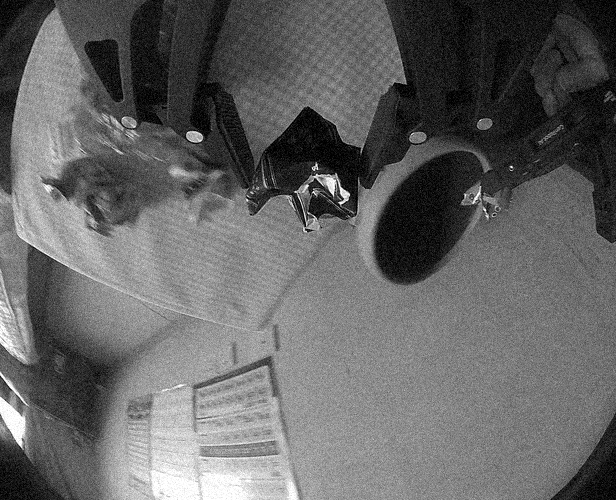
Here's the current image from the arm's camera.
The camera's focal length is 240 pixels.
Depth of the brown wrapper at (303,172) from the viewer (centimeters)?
around 10cm
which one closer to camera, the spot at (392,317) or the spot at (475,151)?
the spot at (475,151)
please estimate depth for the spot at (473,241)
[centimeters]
around 47cm
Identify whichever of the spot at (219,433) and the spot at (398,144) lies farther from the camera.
the spot at (219,433)
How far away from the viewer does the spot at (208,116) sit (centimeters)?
around 7cm
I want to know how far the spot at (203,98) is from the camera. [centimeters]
around 6cm
